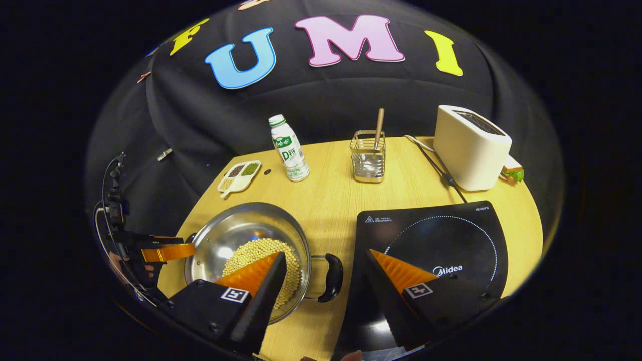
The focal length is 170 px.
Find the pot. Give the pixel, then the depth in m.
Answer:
(235, 235), 0.289 m

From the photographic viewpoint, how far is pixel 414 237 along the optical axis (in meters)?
0.202

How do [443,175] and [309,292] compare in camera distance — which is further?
[443,175]

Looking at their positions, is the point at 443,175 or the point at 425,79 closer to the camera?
the point at 443,175

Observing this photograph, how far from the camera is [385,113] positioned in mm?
547

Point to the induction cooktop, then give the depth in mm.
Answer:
(451, 240), 172 mm

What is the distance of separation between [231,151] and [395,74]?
2.823 feet

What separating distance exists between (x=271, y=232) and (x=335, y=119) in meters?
0.529

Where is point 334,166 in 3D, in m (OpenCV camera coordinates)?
(0.037, -0.058, 0.462)

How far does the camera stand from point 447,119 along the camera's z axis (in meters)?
0.275

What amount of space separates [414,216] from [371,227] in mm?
77

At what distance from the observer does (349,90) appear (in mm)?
498

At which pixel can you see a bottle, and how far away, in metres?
(288, 148), 0.367 metres

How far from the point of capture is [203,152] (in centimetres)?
70.8

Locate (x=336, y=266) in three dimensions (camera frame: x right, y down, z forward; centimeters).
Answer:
(1.8, 11.5, 17.3)

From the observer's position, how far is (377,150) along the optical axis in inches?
12.16

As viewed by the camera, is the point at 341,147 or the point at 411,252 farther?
the point at 341,147

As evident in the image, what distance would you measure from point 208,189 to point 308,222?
0.485m

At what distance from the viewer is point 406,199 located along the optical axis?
0.313m

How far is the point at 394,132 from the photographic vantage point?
0.606 m
